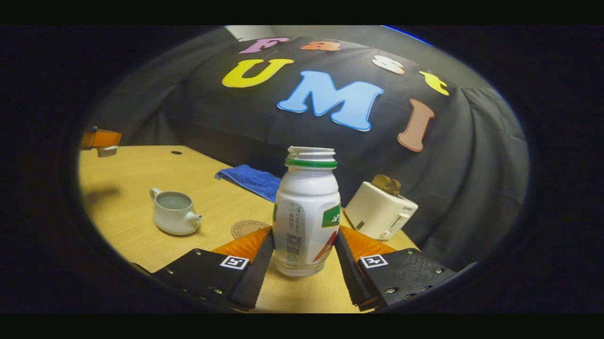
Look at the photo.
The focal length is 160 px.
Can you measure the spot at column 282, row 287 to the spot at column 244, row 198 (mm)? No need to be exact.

248

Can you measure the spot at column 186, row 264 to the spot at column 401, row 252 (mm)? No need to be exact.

128

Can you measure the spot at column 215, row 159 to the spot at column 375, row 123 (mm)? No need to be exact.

677

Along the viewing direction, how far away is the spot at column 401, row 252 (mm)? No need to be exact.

73

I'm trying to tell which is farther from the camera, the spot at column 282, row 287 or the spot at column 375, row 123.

spot at column 375, row 123

